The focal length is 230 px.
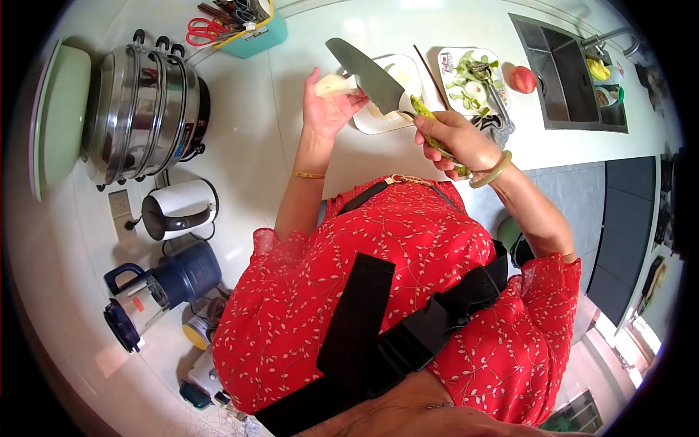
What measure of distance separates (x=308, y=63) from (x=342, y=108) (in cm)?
32.1

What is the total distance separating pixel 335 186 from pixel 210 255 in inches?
20.08

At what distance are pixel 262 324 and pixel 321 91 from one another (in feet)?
1.006

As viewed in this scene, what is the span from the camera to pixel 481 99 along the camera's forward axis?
45.5 cm

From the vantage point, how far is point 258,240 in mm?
309

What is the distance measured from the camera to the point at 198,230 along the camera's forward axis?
66.2cm

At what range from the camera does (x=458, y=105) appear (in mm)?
468

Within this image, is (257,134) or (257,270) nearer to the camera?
(257,270)

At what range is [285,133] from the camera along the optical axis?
58.0 cm

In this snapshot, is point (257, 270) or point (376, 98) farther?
point (376, 98)

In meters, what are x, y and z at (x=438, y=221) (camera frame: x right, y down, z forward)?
(0.090, 0.016, 0.212)

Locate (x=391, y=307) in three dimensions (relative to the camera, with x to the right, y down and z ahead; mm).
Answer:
(33, 76, 154)

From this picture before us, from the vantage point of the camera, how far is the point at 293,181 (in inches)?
14.33

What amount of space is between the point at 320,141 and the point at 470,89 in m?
0.412

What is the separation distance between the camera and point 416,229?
206 mm

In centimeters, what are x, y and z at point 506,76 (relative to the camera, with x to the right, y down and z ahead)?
(45.2, -36.7, 43.7)

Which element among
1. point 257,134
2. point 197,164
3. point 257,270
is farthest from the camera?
point 197,164

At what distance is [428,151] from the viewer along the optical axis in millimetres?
253

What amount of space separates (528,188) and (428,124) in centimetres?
14.3

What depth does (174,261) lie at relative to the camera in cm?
57.1

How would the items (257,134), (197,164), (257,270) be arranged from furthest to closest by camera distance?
(197,164) > (257,134) > (257,270)

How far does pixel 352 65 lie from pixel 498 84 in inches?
17.38
